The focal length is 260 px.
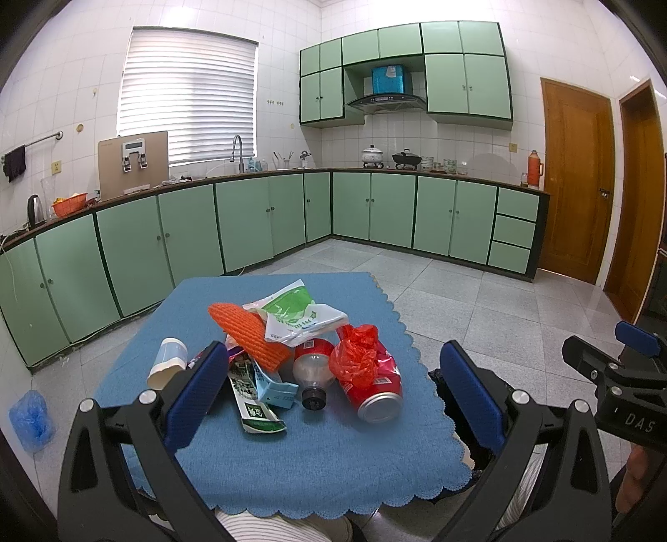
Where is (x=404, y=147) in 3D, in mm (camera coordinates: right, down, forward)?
(763, -1401, 2533)

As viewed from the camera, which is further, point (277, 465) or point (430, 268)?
point (430, 268)

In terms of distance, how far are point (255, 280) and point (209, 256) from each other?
4.009 feet

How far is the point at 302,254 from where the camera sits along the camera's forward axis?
2.38 metres

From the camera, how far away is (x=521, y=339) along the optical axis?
1.12m

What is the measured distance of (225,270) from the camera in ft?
5.92

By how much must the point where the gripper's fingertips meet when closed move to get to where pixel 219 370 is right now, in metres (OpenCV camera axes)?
(-0.051, 0.008, -0.032)

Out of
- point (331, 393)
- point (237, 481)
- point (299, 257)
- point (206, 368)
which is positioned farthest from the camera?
point (299, 257)

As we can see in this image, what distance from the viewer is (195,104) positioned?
162.9 centimetres

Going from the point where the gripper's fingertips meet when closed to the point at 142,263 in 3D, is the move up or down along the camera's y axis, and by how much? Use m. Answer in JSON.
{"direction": "up", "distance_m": 0.095}

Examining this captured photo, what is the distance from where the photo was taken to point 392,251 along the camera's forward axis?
2.44 meters

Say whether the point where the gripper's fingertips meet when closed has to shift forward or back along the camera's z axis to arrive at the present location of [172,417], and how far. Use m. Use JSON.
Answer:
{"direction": "back", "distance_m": 0.070}

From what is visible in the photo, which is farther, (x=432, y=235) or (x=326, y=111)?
(x=326, y=111)

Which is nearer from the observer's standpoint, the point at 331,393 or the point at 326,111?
the point at 331,393

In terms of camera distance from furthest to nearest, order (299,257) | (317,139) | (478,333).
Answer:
1. (317,139)
2. (299,257)
3. (478,333)

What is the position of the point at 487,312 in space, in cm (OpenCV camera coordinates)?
(95.1, 24.5, 140.5)

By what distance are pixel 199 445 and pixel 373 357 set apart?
24.7 cm

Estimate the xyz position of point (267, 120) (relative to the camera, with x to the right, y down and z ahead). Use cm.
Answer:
(-73.3, -163.8, 232.9)

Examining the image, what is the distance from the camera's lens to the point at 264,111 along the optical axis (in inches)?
88.22

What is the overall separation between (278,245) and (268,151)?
3.634 feet

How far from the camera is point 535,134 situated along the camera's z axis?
166.2cm

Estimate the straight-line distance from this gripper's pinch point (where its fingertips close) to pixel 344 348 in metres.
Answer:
0.20

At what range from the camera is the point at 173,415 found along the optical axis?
61mm

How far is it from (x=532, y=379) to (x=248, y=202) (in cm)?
211.8

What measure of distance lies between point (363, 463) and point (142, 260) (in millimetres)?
1616

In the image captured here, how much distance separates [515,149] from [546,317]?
1.68 metres

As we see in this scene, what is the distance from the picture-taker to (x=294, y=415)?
290mm
